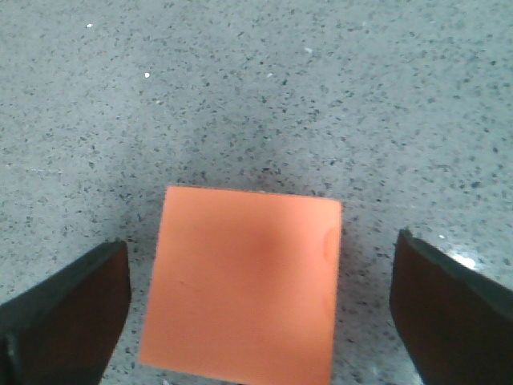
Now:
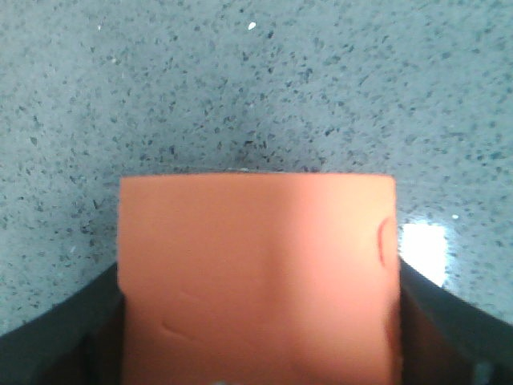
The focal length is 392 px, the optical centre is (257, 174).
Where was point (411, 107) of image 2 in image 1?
[402, 143]
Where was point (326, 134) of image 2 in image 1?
[331, 164]
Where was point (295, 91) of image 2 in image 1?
[305, 128]
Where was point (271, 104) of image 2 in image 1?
[285, 138]
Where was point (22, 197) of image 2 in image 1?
[80, 211]
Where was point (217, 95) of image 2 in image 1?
[241, 130]
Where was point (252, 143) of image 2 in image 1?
[269, 170]
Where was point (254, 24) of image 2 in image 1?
[271, 74]
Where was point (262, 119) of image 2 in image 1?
[277, 151]
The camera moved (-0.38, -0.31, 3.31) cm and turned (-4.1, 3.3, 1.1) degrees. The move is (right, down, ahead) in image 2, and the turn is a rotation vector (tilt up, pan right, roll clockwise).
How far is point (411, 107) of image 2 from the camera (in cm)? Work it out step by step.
Match in image 1: (402, 143)
Lens distortion: small
With the camera's turn undone = (402, 143) rotated by (4.1, -3.3, -1.1) degrees = (377, 113)
Disparity in x = 377 - 411 = -34 px
Pixels from centre = 377 - 257 = 120 px
Depth = (focal length · move right - pixels from centre · move ahead) / disparity = (392 · (-0.38) - 120 · 3.31) / (-34) = (-148.96 - 397.2) / (-34) = -546.16 / (-34) = 16.1 cm
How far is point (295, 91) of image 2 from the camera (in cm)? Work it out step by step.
Match in image 1: (305, 128)
Lens distortion: small
With the camera's turn undone = (305, 128) rotated by (4.1, -3.3, -1.1) degrees = (281, 99)
Disparity in x = 281 - 295 = -14 px
Pixels from centre = 281 - 257 = 24 px
Depth = (focal length · move right - pixels from centre · move ahead) / disparity = (392 · (-0.38) - 24 · 3.31) / (-14) = (-148.96 - 79.44) / (-14) = -228.4 / (-14) = 16.3 cm
